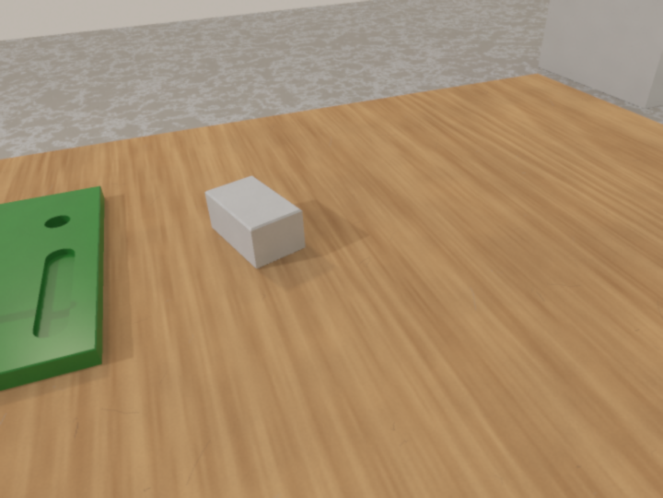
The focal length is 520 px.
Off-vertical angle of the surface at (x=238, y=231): 0°
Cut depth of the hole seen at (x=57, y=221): 0.2 inches
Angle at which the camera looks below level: 34°
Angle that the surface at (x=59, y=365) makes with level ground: 90°
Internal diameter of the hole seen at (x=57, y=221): 0.5 inches
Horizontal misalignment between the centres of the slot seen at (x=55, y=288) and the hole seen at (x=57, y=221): 2.4 inches
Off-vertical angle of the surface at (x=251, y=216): 90°
